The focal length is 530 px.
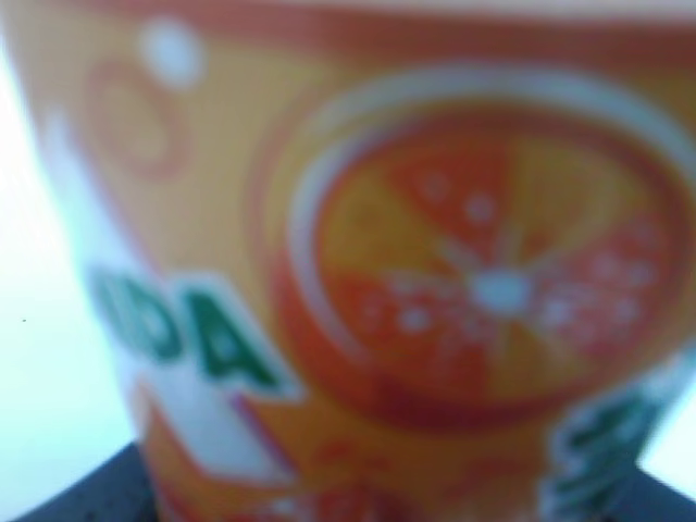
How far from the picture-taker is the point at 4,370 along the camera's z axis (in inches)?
7.94

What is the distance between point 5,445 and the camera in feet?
0.58

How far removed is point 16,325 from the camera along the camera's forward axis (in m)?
0.22

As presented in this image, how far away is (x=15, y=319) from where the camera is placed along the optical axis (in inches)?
8.73

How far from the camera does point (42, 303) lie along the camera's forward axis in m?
0.23

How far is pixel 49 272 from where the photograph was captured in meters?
0.24

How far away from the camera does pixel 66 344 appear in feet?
0.69

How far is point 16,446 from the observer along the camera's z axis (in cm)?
17.7
